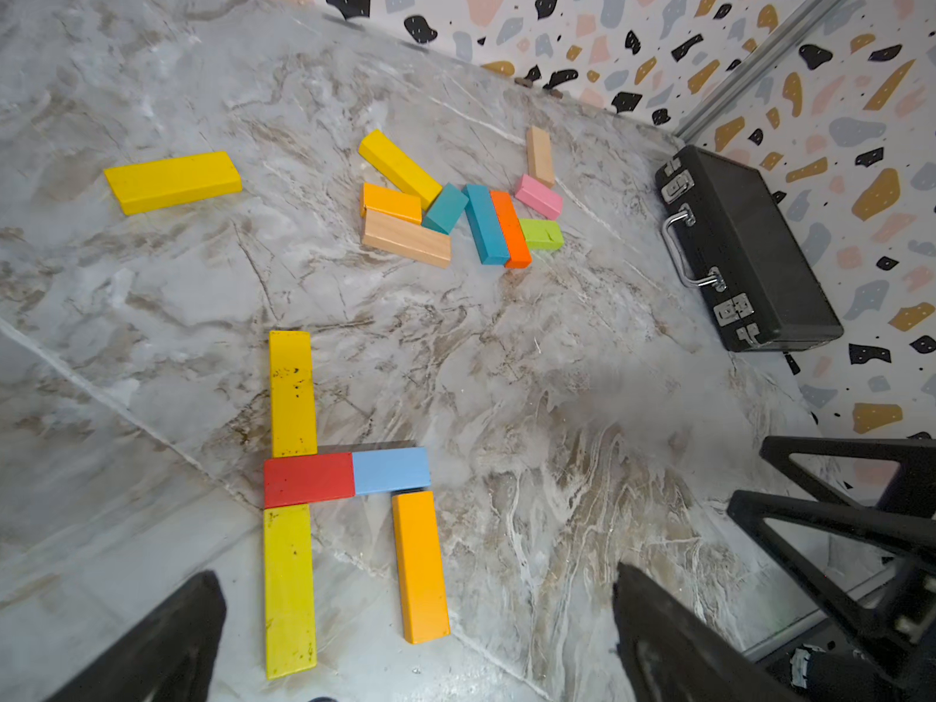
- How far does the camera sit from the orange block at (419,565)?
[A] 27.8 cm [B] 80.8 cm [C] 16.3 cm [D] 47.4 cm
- A
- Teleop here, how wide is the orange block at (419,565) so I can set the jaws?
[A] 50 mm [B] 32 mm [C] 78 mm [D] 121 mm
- B
